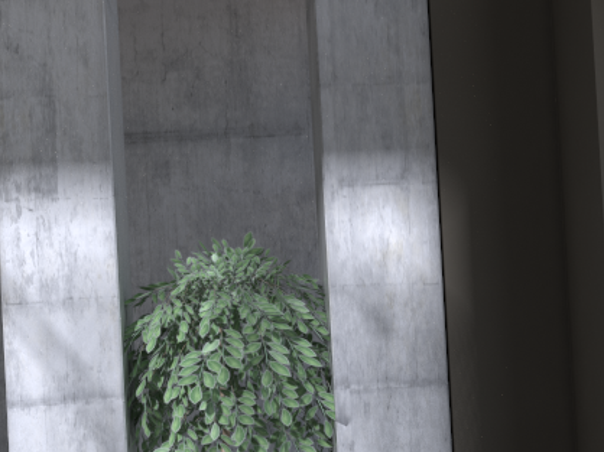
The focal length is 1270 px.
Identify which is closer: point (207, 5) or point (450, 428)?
point (450, 428)

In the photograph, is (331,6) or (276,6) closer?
(331,6)

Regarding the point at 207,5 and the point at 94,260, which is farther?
the point at 207,5

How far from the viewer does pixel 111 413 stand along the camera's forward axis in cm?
441

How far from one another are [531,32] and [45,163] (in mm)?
1791

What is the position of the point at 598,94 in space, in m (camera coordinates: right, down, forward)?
(0.95, -0.42, 4.11)

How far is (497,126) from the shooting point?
15.1 feet

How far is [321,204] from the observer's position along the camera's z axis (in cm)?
470

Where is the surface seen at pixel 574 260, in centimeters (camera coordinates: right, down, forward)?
(95, 12, 442)

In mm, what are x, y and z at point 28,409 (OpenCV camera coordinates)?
(-954, 640, 4395)

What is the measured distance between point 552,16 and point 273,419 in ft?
6.02

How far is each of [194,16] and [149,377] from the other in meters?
4.04

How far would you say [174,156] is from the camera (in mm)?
7997

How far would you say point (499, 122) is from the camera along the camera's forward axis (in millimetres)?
4603

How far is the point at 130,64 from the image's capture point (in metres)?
8.07

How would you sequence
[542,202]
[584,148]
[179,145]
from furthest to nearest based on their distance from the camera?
[179,145] > [542,202] > [584,148]

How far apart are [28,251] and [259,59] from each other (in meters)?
3.86

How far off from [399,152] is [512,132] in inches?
16.3

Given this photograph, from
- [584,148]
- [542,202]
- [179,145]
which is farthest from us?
[179,145]

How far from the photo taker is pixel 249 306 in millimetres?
4436

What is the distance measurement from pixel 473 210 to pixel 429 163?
23cm

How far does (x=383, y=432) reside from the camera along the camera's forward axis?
443 centimetres

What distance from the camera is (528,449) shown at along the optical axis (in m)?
4.44
